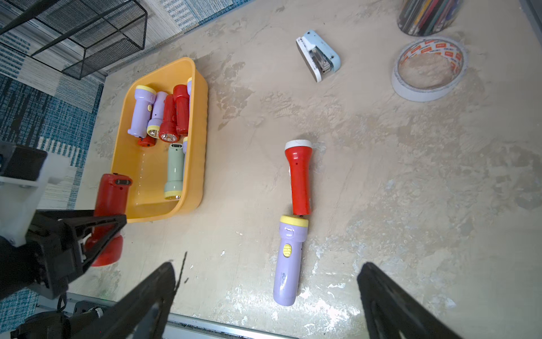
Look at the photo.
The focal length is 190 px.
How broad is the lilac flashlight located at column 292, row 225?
4 centimetres
